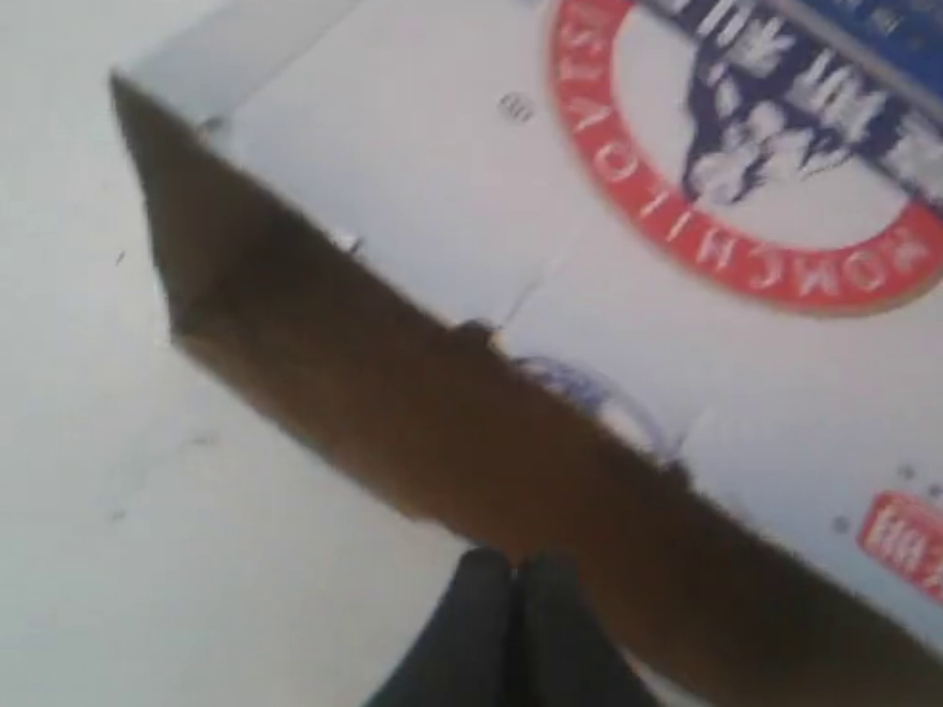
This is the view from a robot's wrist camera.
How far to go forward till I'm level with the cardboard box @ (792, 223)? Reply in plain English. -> Only counting the approach direction, the cardboard box @ (792, 223) is forward of the fingertip plane by 12.6 centimeters.
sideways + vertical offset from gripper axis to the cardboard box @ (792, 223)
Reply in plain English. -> To point right at the cardboard box @ (792, 223), I need to shift 6.9 centimeters to the right and 2.6 centimeters up.
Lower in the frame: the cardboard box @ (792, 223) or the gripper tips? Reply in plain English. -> In the frame, the gripper tips appear lower than the cardboard box @ (792, 223).
